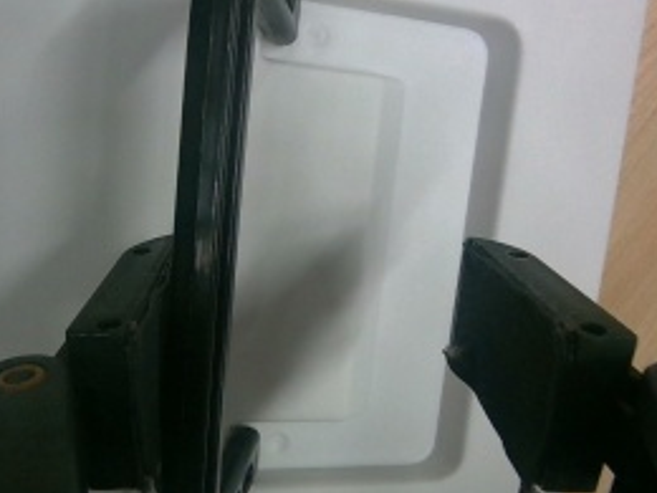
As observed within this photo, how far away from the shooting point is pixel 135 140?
4.63 inches

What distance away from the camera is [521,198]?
14.5 centimetres

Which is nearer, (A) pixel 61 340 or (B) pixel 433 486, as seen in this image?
(A) pixel 61 340

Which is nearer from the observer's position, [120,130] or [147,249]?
[147,249]

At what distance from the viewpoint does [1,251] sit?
0.367 feet

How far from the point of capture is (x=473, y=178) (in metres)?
0.142

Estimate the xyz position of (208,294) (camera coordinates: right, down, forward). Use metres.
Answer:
(-0.017, 0.007, 0.074)

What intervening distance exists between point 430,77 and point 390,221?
3.6 cm

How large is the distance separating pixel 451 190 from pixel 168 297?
85 millimetres

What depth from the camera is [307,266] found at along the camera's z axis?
0.433ft

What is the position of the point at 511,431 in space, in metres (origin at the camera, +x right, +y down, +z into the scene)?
(0.027, 0.027, 0.083)

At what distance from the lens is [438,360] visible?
14.3 cm

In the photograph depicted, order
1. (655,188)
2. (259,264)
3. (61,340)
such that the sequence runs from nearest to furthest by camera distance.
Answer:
(61,340)
(259,264)
(655,188)

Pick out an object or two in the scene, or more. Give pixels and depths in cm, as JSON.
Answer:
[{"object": "handle", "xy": [205, 147], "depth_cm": 7.2}]

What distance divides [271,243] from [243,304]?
1.6cm

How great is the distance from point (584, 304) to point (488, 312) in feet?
0.050

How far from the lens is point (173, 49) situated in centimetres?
11.8

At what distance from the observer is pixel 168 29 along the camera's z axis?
0.117m
